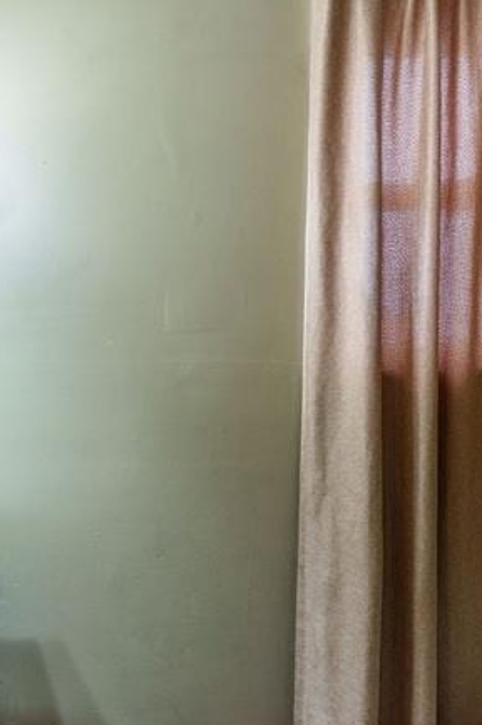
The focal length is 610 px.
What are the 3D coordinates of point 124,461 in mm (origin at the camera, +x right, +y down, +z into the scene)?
(-258, 220, 1325)

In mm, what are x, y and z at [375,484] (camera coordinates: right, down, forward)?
(256, 239, 1198)

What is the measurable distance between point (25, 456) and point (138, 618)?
44cm

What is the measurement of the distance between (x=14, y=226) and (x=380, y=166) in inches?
30.7

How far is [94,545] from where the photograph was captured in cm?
131

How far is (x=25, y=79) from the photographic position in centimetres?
136

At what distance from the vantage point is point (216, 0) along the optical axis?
54.6 inches

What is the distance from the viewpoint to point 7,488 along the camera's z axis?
1318 millimetres

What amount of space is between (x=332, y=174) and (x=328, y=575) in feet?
2.60

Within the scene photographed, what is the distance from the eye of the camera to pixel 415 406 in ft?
4.05

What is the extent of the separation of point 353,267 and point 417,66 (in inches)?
16.3

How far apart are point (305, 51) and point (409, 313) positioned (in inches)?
23.9

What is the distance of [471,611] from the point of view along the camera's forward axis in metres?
1.26

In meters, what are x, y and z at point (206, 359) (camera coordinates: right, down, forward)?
(-0.08, 0.00, 1.34)

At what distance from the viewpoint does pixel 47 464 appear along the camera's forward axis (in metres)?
1.32

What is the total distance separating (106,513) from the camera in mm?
1318

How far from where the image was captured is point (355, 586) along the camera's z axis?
3.89 feet

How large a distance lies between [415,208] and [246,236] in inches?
13.4
